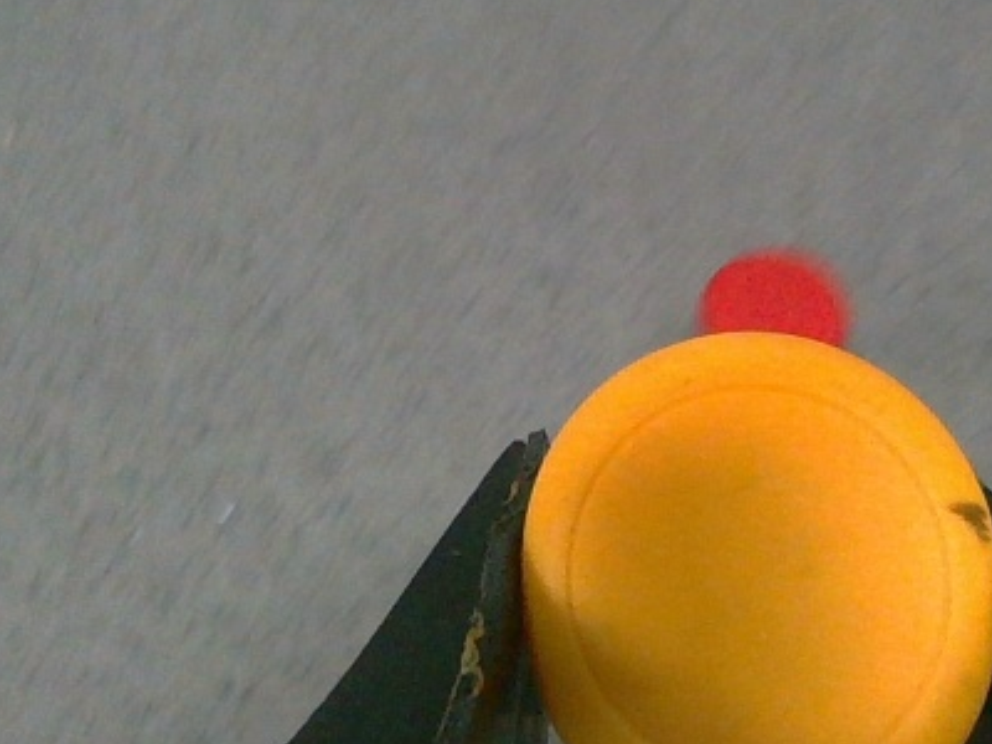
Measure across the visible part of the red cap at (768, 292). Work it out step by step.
Physical size ≈ 3.5 cm
Endpoints: (705, 287), (846, 300)
Size in the image = √((846 − 705)² + (300 − 287)²) = 142 px
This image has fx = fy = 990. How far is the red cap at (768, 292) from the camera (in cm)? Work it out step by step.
Depth = focal length × physical size / size in the image = 990 × 3.5 / 142 = 24.4 cm
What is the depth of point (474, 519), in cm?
8.1
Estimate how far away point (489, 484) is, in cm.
8.6
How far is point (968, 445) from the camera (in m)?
0.306
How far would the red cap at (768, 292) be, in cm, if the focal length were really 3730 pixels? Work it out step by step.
Depth = focal length × physical size / size in the image = 3730 × 3.5 / 142 = 91.9 cm
